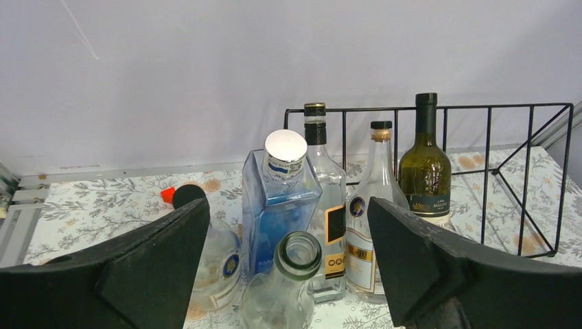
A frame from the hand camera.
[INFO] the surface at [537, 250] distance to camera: 564 millimeters
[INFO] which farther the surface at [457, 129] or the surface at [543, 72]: the surface at [457, 129]
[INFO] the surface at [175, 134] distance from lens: 517 millimeters
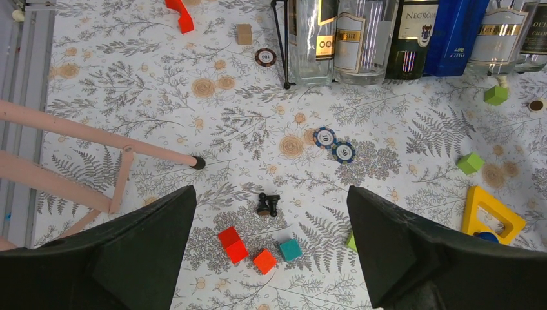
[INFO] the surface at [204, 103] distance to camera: 469 millimeters
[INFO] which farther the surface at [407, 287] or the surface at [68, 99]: the surface at [68, 99]
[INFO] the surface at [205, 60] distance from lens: 496 millimeters
